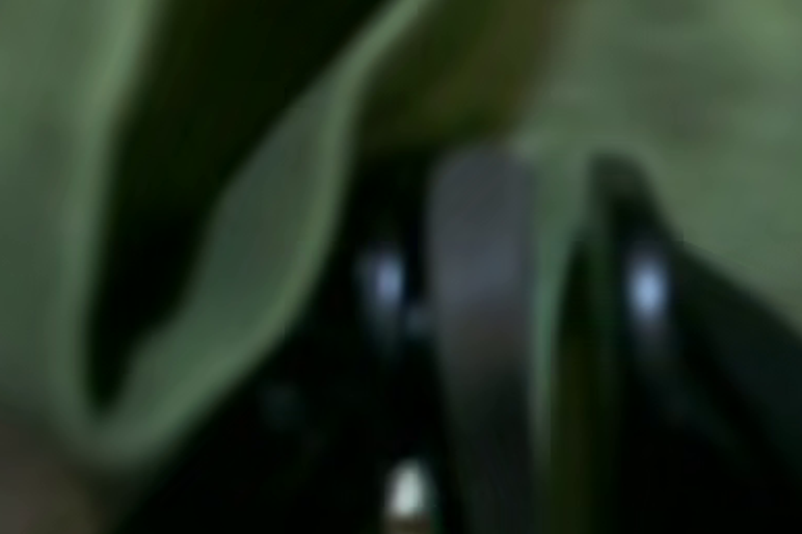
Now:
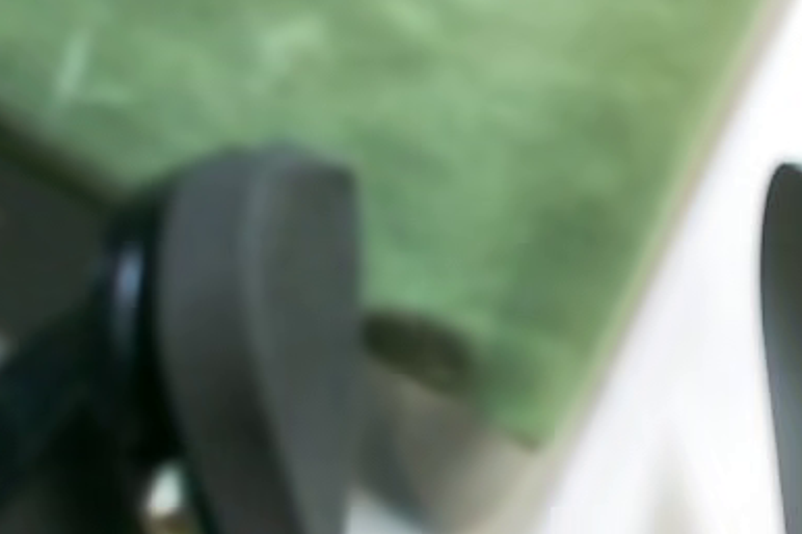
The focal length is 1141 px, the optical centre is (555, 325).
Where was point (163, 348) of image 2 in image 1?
on the gripper
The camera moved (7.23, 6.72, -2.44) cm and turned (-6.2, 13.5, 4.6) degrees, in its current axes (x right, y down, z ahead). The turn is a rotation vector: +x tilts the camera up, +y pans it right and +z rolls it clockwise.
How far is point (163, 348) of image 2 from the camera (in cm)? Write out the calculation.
In image 1: it moves with the camera, so can't triangulate
Depth ≈ 8.2 cm
